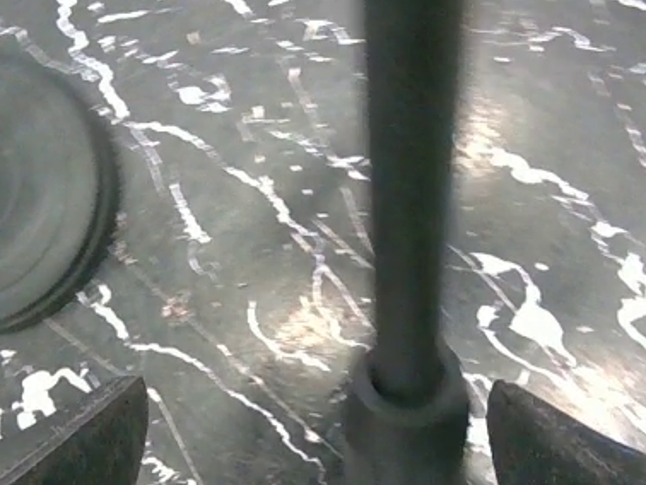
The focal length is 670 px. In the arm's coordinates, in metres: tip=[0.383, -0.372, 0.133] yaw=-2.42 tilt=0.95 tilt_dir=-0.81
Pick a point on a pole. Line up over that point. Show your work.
Pole: at (409, 207)
Spot straight below the gripper: (334, 383)
Gap right in the picture ~ 0.015 m
Gap up in the picture ~ 0.025 m
Picture right, in the arm's axes = (cos(yaw), sin(yaw)) = (cos(-2.42), sin(-2.42)) = (-0.751, -0.661)
Picture up, in the arm's axes = (-sin(yaw), cos(yaw)) = (0.661, -0.751)
Move = gap right * picture right + gap up * picture up = 0.015 * (-0.751, -0.661) + 0.025 * (0.661, -0.751) = (0.005, -0.029) m
Goal = tip + move = (0.383, -0.372) + (0.005, -0.029) = (0.388, -0.401) m
Length of the move = sqrt(0.005**2 + (-0.029)**2) = 0.029 m
Lined up before the move (within 0.02 m)? 0.029 >= 0.02, so no
